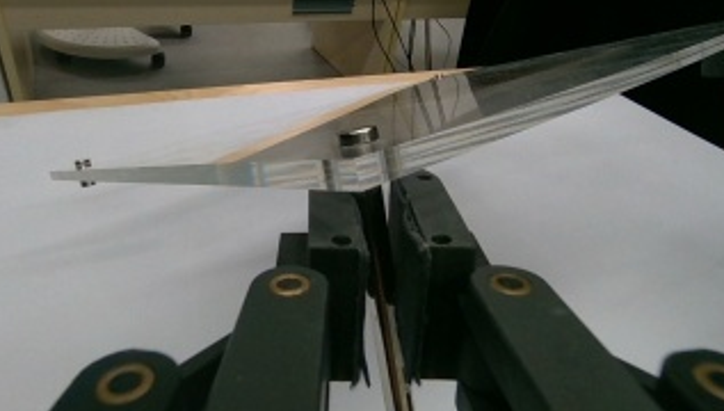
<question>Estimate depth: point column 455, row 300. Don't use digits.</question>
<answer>Eight centimetres.</answer>
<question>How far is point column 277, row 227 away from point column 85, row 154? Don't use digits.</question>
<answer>Sixteen centimetres.</answer>
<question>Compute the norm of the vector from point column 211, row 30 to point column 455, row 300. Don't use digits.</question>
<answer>Two hundred twenty-four centimetres.</answer>
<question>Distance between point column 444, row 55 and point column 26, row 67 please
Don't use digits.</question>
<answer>One hundred forty-four centimetres.</answer>
